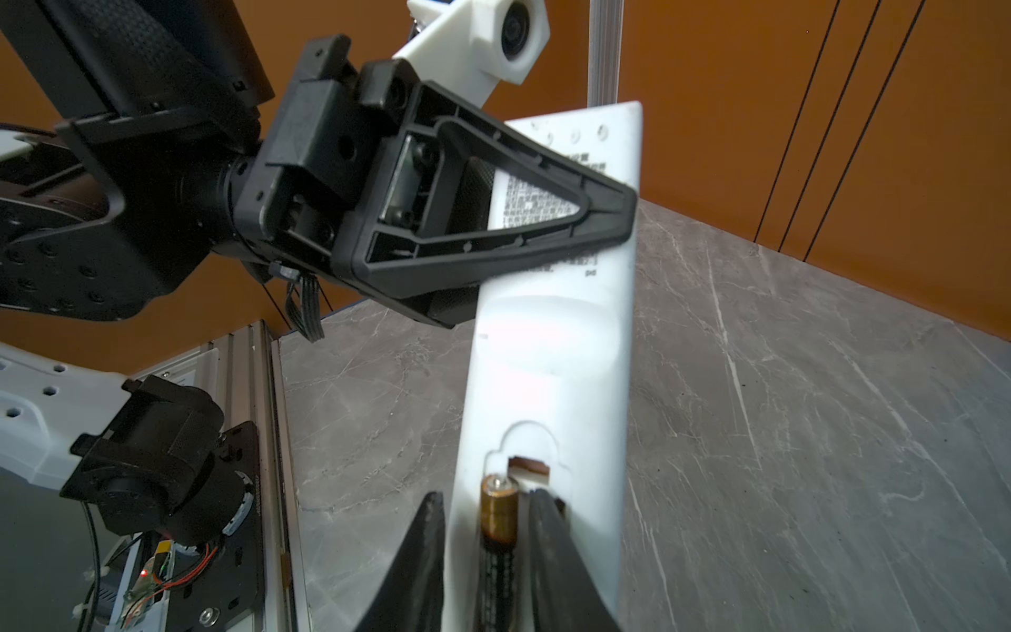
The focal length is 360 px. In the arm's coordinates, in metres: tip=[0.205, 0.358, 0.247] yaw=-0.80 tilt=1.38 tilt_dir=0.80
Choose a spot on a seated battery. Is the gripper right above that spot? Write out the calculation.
Seated battery: at (498, 517)
Going straight down, the gripper lands at: (489, 508)
Offset right in the picture ≈ 0.003 m
Offset up in the picture ≈ -0.004 m
Picture right, in the arm's axes = (cos(yaw), sin(yaw)) = (cos(-0.80), sin(-0.80)) = (0.697, -0.717)
Picture up, in the arm's axes = (-sin(yaw), cos(yaw)) = (0.717, 0.697)
Move = offset right * picture right + offset up * picture up = 0.003 * (0.697, -0.717) + (-0.004) * (0.717, 0.697) = (-0.001, -0.005) m
New position = tip + move = (0.205, 0.358) + (-0.001, -0.005) = (0.204, 0.353) m
Distance to move = sqrt((-0.001)^2 + (-0.005)^2) = 0.005 m
Lined up (within 0.02 m)? 0.005 < 0.02, so yes
